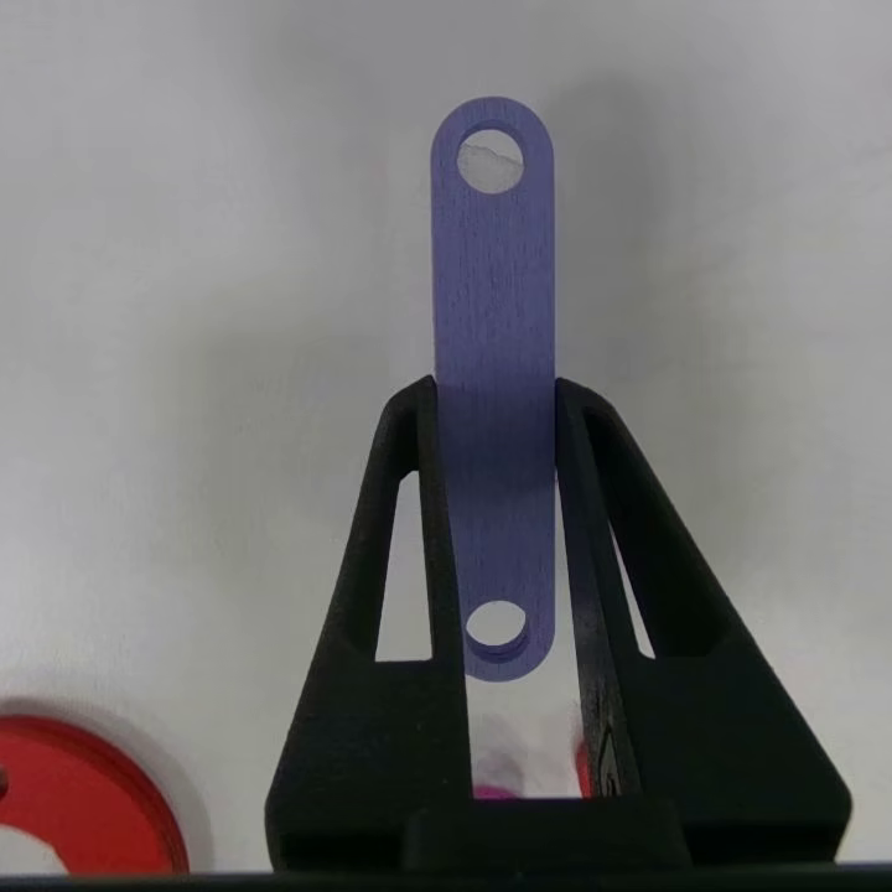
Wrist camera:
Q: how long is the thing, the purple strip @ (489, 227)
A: 94 mm.
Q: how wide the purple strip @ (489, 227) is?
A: 18 mm.
